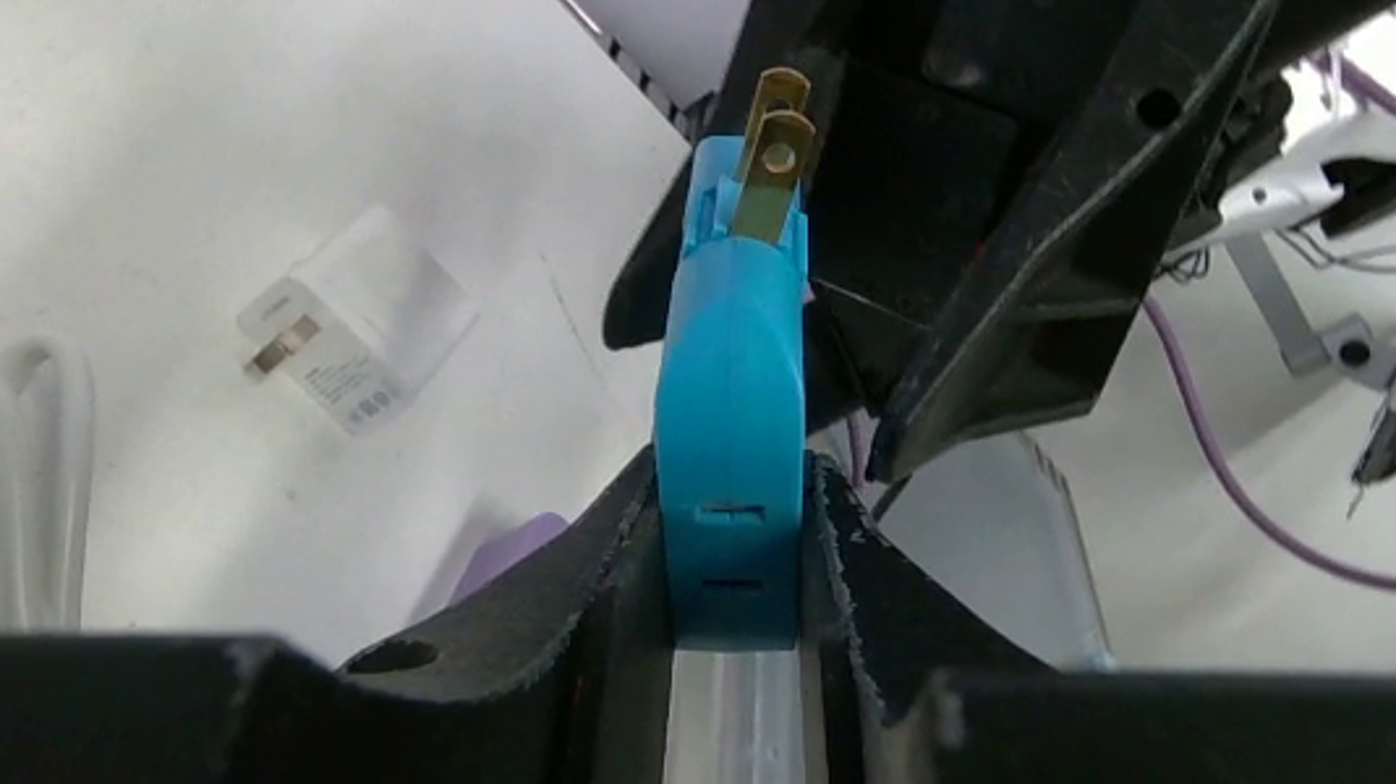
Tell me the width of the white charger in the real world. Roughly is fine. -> 6 centimeters.
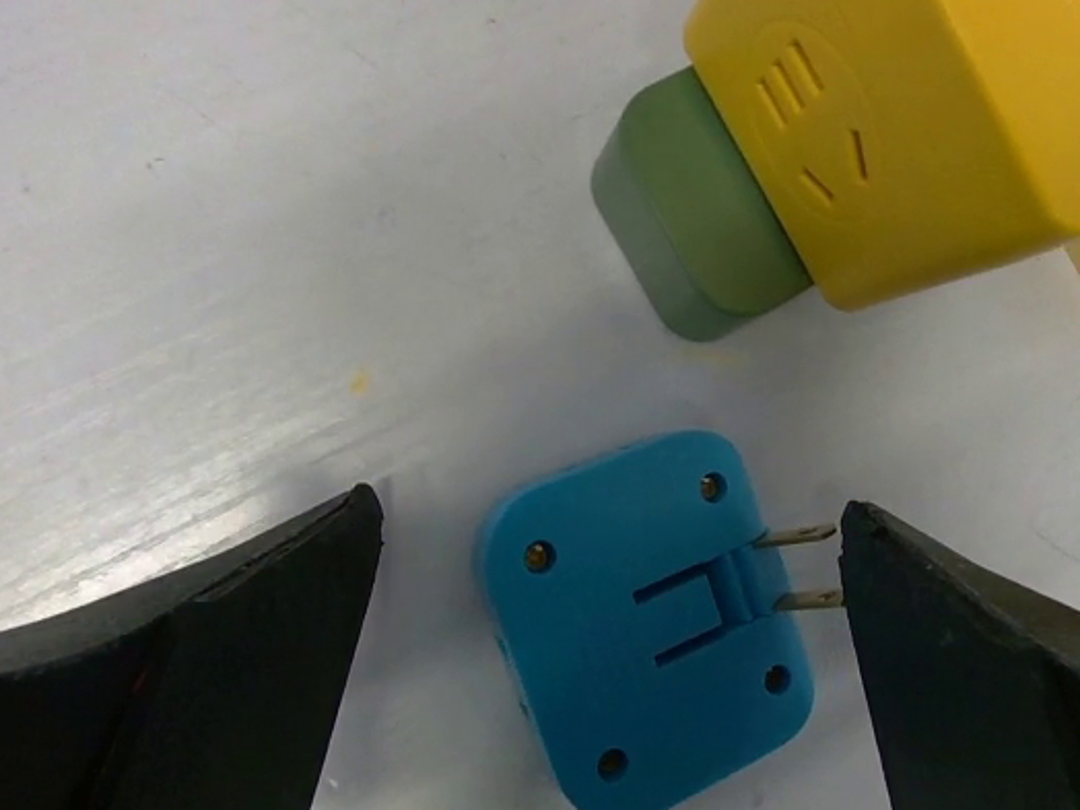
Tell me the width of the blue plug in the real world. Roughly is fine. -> 6 centimeters.
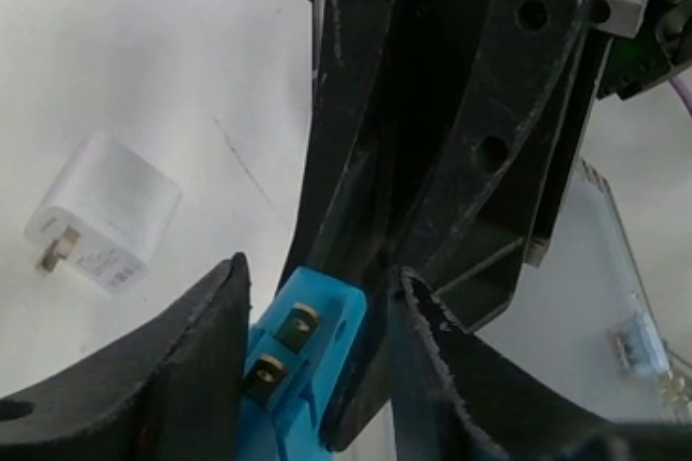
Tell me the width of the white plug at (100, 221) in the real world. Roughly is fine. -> 5 centimeters.
